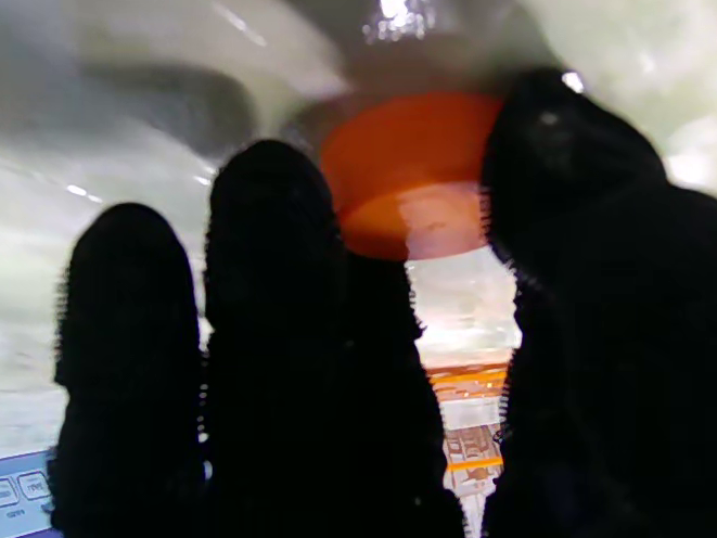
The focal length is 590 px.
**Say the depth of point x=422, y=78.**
86 mm.

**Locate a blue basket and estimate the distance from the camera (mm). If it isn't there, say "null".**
null

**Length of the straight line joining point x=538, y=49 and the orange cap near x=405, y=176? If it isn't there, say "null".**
25 mm.

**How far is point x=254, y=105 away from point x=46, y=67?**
25 mm.

